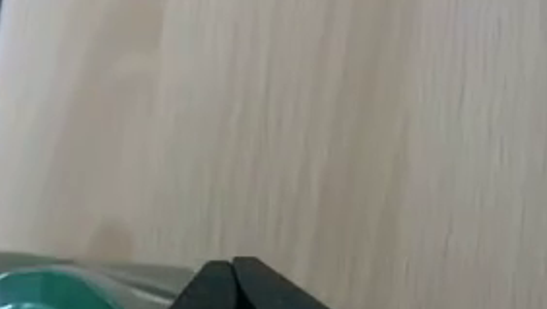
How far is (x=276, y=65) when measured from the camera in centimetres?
20.8

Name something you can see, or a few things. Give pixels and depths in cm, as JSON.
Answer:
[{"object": "shelf", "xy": [321, 74], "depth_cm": 20.5}]

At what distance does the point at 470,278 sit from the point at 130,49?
0.13 metres

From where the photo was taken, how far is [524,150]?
0.621ft

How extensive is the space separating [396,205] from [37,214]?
0.401 ft

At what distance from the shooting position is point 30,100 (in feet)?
0.74

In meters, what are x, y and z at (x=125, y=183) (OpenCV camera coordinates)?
(-0.051, 0.010, 0.211)

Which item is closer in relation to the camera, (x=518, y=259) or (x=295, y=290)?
(x=295, y=290)

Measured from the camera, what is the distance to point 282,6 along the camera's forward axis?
0.21 meters

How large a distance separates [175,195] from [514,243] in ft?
0.33

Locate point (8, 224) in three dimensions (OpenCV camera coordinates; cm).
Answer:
(-9.7, 2.6, 21.7)

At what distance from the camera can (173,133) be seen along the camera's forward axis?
0.21 m

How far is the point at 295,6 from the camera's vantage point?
0.21 metres

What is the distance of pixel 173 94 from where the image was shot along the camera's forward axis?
0.21m

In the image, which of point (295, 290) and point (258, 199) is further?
point (258, 199)

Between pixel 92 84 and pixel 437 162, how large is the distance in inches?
4.67

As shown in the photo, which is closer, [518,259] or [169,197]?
[518,259]

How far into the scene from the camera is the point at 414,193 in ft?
0.63
